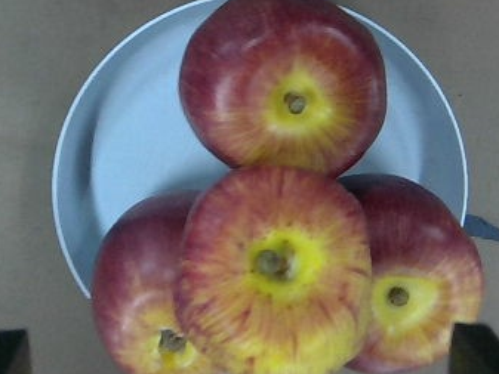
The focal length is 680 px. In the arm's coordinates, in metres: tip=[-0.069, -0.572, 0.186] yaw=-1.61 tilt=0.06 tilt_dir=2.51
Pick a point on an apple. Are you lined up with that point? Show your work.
Apple: pixel (282, 76)
Where the gripper would land: (233, 290)
Offset right in the picture ~ 0.019 m
Offset up in the picture ~ 0.053 m
Picture right, in the arm's axes = (cos(yaw), sin(yaw)) = (cos(-1.61), sin(-1.61)) = (-0.039, -0.999)
Picture up, in the arm's axes = (-sin(yaw), cos(yaw)) = (0.999, -0.039)
Move = offset right * picture right + offset up * picture up = 0.019 * (-0.039, -0.999) + 0.053 * (0.999, -0.039) = (0.052, -0.021) m
Target = tip + move = (-0.069, -0.572) + (0.052, -0.021) = (-0.017, -0.593) m
Length of the move = sqrt(0.052**2 + (-0.021)**2) = 0.056 m
Lined up (within 0.02 m)? 0.056 >= 0.02, so no
